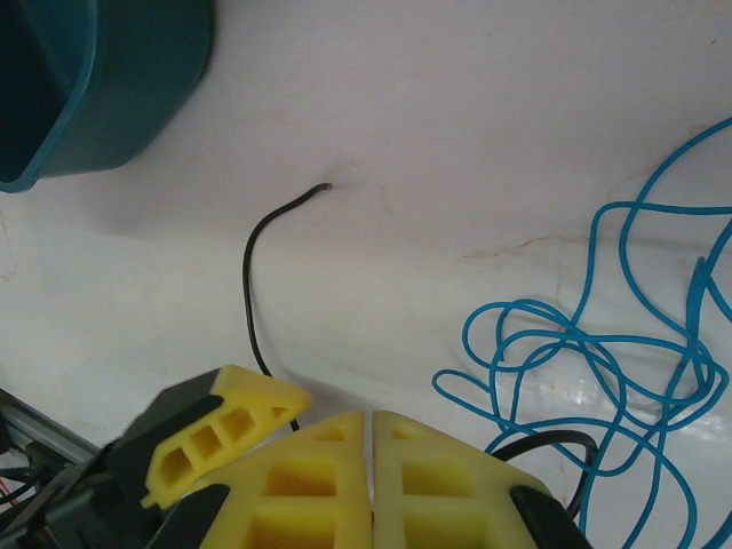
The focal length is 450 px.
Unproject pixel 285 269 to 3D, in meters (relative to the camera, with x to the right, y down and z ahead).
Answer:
(-0.040, -0.003, 0.229)

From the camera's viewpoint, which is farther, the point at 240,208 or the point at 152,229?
the point at 152,229

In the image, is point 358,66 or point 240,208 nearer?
point 358,66

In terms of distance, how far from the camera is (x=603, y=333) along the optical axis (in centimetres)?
15.7

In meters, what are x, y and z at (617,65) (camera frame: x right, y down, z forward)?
(0.078, -0.064, 0.137)

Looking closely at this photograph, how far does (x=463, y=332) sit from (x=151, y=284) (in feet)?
0.700

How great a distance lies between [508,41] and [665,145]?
0.060 meters

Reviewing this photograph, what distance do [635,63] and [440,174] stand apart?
7.0cm

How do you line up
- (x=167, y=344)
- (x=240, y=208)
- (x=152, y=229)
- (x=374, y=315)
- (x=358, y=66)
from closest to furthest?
(x=358, y=66), (x=374, y=315), (x=240, y=208), (x=152, y=229), (x=167, y=344)

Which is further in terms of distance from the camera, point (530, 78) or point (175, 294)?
point (175, 294)

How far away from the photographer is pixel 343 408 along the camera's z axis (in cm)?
23.2

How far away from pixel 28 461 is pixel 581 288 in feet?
2.023

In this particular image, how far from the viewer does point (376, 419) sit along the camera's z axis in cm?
8.6

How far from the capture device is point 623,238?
14.7 centimetres

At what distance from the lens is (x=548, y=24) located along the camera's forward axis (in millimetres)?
143

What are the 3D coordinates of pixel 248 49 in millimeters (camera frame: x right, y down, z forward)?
(-54, -105, 208)

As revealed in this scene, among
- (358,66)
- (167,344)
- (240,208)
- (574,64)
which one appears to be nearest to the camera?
(574,64)

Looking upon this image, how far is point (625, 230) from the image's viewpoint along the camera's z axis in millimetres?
146

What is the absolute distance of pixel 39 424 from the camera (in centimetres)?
46.6

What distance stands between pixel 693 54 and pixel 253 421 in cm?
18.4

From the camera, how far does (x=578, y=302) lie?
0.159 meters

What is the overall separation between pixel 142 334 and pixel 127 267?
0.161 feet

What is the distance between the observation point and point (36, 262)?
380mm
